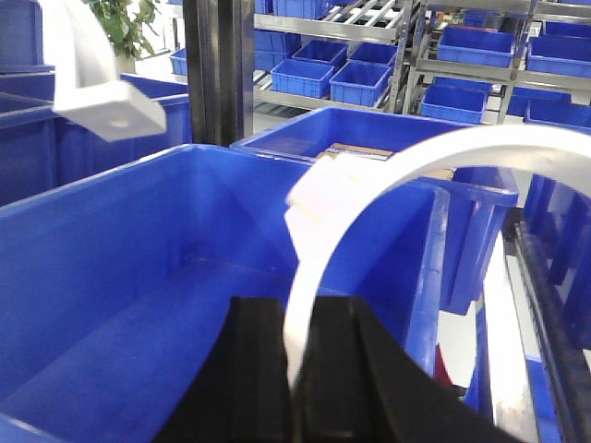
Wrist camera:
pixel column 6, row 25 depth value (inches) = 39.8
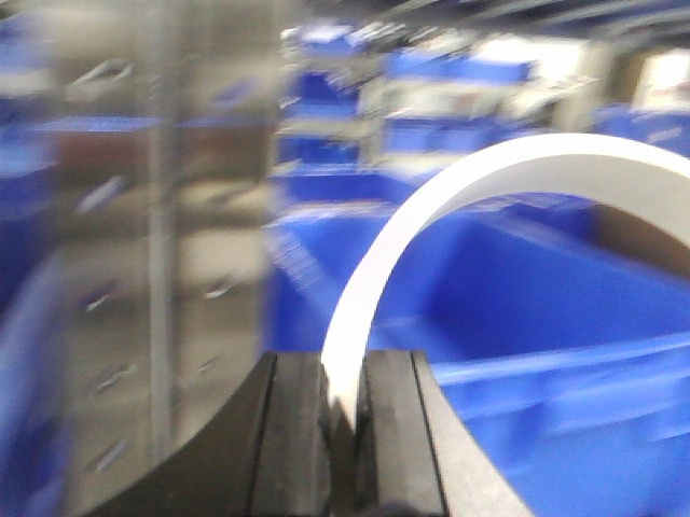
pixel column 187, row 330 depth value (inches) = 12.2
